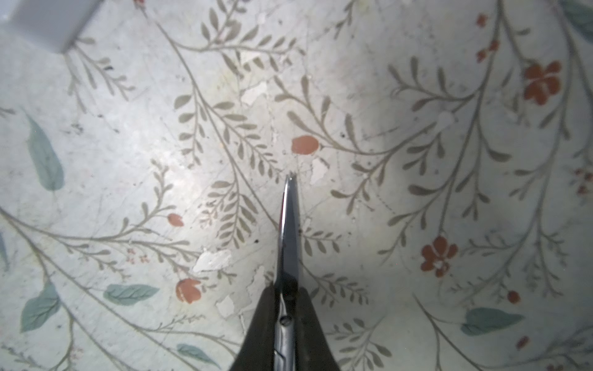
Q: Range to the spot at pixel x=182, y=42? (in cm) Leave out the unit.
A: 7.1
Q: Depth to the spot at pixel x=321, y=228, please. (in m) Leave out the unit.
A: 0.090
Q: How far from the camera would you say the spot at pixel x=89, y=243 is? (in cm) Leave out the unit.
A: 8.7
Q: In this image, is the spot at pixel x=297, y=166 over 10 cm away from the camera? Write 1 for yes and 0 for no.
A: 0
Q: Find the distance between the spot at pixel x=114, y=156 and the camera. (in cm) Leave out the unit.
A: 7.9
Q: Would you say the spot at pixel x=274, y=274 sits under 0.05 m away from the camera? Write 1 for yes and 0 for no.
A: 0
